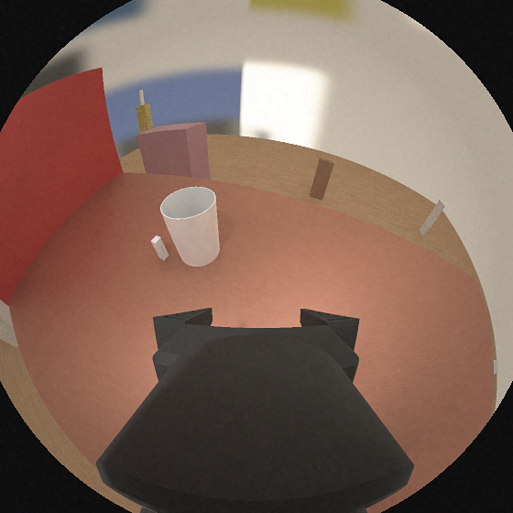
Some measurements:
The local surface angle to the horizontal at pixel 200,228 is 88°.
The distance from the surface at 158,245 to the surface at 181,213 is 0.080 meters.
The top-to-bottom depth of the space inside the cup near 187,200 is 0.125 meters.
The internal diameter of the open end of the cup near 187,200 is 0.095 meters.
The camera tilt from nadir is 38°.
